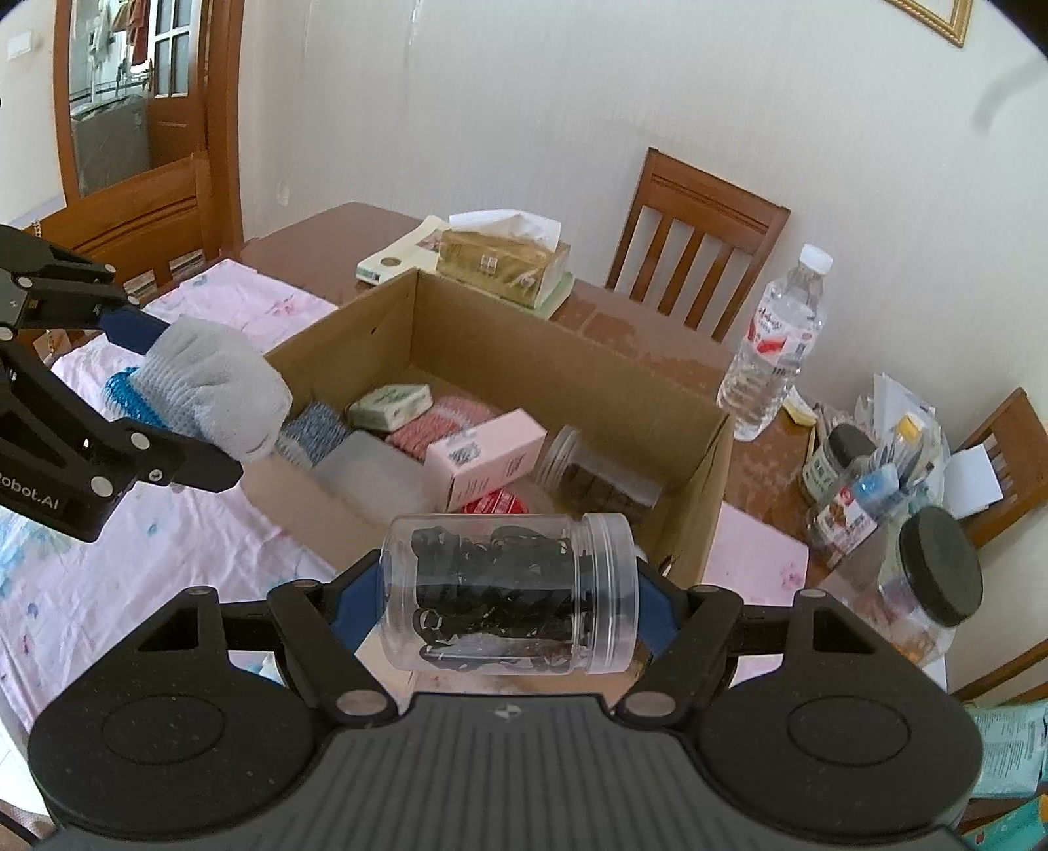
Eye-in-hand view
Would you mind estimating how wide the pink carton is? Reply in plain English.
1.7 inches, roughly.
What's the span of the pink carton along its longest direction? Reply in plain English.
Best guess, 3.3 inches.
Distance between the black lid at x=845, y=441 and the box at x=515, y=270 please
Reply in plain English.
Roughly 15.8 inches.
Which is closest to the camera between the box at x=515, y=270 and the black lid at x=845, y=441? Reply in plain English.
The closer one is the black lid.
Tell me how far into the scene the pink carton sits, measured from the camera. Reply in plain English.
The pink carton sits about 11.7 inches away.
